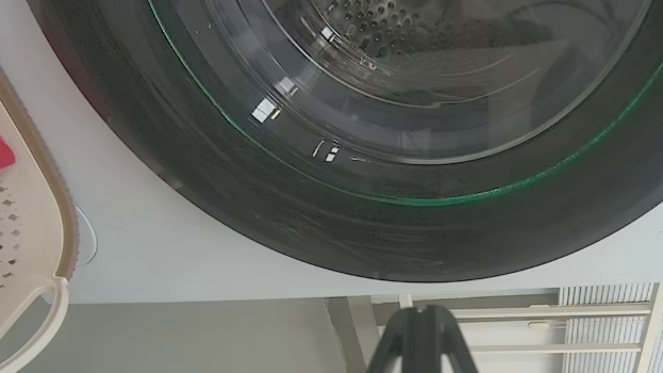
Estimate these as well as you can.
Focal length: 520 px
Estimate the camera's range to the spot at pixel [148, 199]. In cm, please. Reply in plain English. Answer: 52.0 cm or so.
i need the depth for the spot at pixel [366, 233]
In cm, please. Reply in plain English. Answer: 43.1 cm, roughly.
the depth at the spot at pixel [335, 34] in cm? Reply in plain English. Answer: I'd estimate 43.3 cm.
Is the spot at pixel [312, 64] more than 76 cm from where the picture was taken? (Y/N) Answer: N
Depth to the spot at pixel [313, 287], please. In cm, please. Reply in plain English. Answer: The camera is 54.1 cm from the spot at pixel [313, 287].
